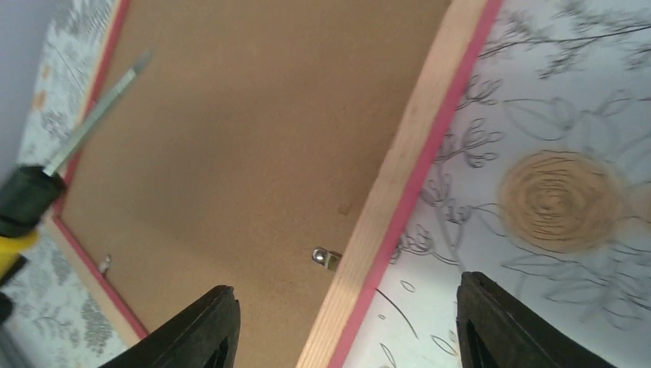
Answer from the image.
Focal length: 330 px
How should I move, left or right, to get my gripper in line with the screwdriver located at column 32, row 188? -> left
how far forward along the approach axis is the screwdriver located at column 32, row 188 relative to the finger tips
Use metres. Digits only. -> 0.010
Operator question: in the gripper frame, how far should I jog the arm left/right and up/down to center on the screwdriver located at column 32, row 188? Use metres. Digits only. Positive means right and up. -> -0.087, 0.031
